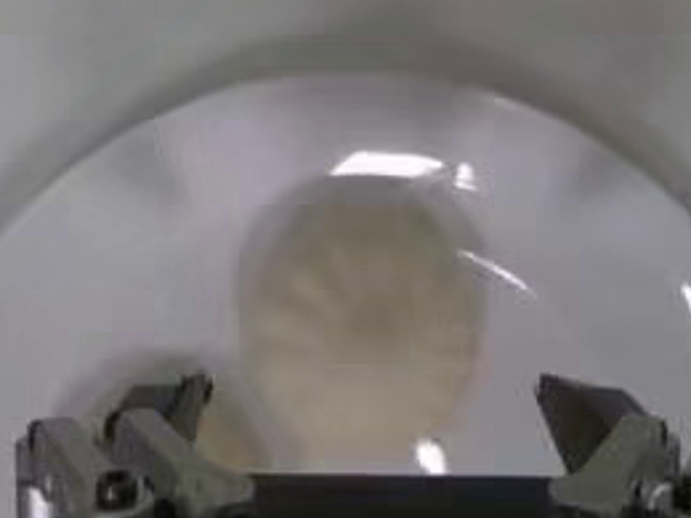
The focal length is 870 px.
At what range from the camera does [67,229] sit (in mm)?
280

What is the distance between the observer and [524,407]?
303mm

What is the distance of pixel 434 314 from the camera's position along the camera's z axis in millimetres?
297

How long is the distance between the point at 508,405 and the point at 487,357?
1.8cm

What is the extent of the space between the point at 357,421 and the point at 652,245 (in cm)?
11.8

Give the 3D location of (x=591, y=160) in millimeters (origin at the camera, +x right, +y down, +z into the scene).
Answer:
(83, -34, 294)

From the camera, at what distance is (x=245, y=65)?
0.957 feet

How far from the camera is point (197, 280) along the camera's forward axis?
0.287 meters

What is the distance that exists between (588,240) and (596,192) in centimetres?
1.7

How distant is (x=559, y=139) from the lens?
292 millimetres

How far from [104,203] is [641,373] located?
0.191 metres

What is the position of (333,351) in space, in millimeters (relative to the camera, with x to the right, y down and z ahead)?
(-4, 30, 294)

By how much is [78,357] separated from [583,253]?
0.172 meters

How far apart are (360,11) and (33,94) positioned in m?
0.114

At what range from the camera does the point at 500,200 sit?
0.968 feet

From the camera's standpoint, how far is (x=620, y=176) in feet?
0.970

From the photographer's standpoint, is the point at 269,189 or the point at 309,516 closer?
the point at 309,516

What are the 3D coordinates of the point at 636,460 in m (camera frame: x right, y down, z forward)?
(0.056, 0.039, 0.173)

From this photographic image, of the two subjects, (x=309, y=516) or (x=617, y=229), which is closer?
(x=309, y=516)

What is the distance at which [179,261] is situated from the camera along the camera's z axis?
0.286 m
